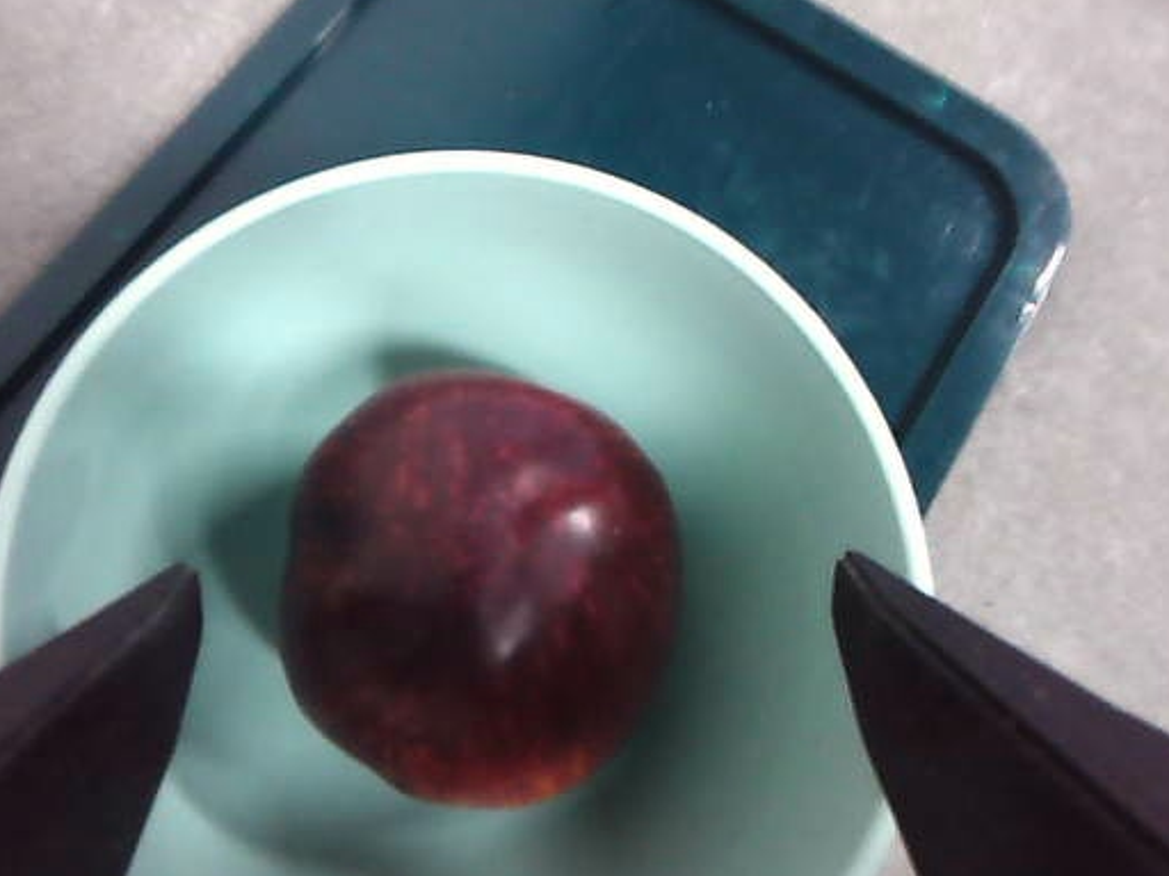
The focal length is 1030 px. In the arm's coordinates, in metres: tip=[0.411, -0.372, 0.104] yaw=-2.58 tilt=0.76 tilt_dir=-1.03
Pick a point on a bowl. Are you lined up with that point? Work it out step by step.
Bowl: at (375, 270)
Spot straight below the gripper: (528, 608)
Gap right in the image ≈ -0.025 m
Gap up in the image ≈ 0.057 m
Image right, in the arm's axes = (cos(yaw), sin(yaw)) = (cos(-2.58), sin(-2.58)) = (-0.846, -0.533)
Image up, in the arm's axes = (-sin(yaw), cos(yaw)) = (0.533, -0.846)
Move = gap right · image right + gap up · image up = -0.025 · (-0.846, -0.533) + 0.057 · (0.533, -0.846) = (0.052, -0.035) m
New position = tip + move = (0.411, -0.372) + (0.052, -0.035) = (0.463, -0.407) m
Length of the move = √(0.052² + (-0.035)²) = 0.063 m
Lined up (within 0.02 m)? 0.063 ≥ 0.02, so no
